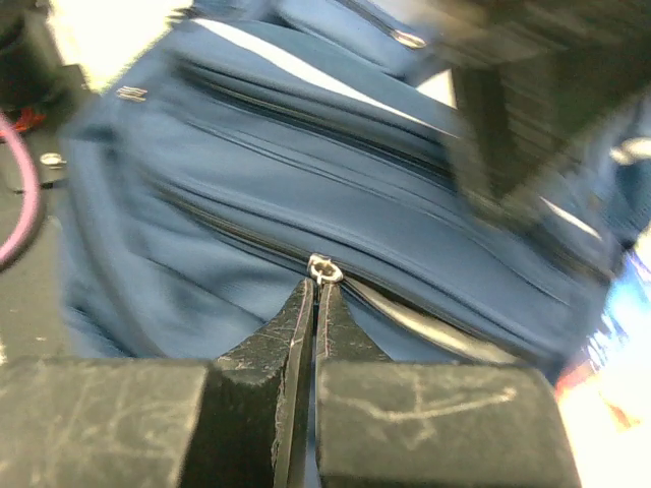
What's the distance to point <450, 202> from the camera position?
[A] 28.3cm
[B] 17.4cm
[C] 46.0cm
B
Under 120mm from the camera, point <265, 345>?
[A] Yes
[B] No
A
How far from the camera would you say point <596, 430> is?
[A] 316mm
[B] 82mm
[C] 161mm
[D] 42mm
A
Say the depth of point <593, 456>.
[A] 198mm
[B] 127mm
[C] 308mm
C
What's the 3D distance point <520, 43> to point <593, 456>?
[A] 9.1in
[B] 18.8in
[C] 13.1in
C
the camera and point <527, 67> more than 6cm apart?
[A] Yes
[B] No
A
